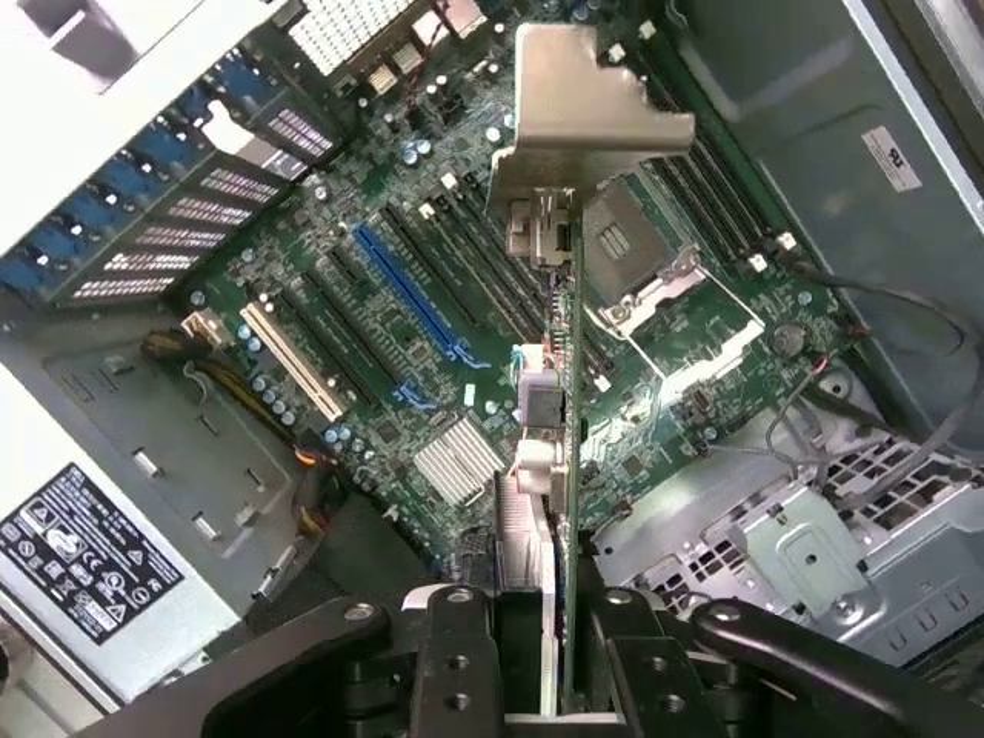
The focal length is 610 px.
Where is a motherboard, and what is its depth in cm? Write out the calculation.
Location: (371, 306)
Endpoints: (350, 78), (677, 470)
Size in the image = √((677 - 350)² + (470 - 78)²) = 510 px
Real size ≈ 30.5 cm
Depth = focal length · real size / size in the image = 610 · 30.5 / 510 = 36.5 cm
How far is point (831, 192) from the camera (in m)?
0.310
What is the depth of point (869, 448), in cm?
38.6
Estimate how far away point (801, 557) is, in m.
0.318
